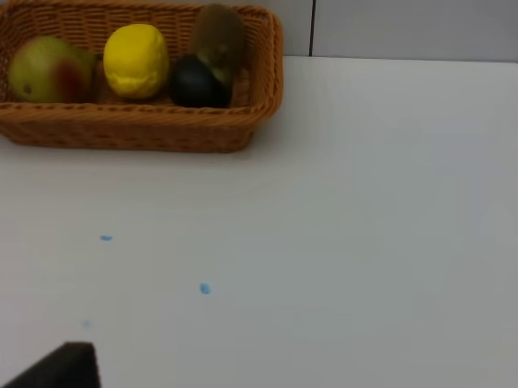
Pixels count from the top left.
| the orange-tan basket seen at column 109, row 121 sideways correction | left: 165 mm |
